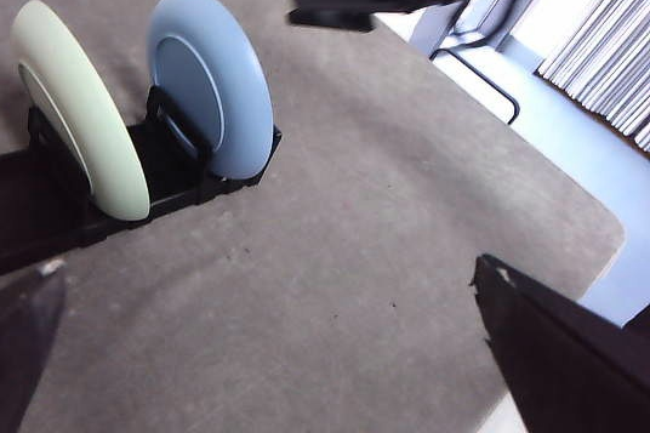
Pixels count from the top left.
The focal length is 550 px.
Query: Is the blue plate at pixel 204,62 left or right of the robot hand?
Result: Left for the blue plate at pixel 204,62.
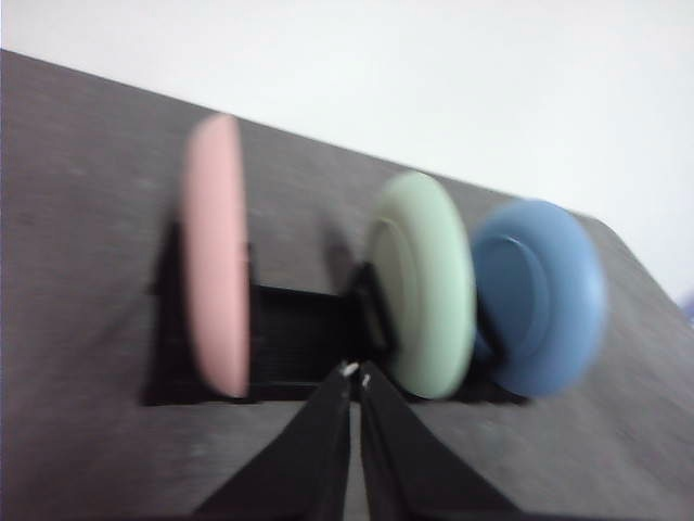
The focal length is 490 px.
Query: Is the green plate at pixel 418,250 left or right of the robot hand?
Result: Right for the green plate at pixel 418,250.
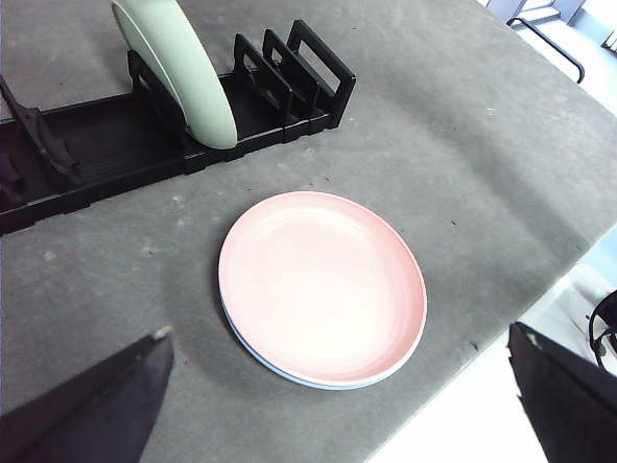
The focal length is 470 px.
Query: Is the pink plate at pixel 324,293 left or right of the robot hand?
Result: Left for the pink plate at pixel 324,293.
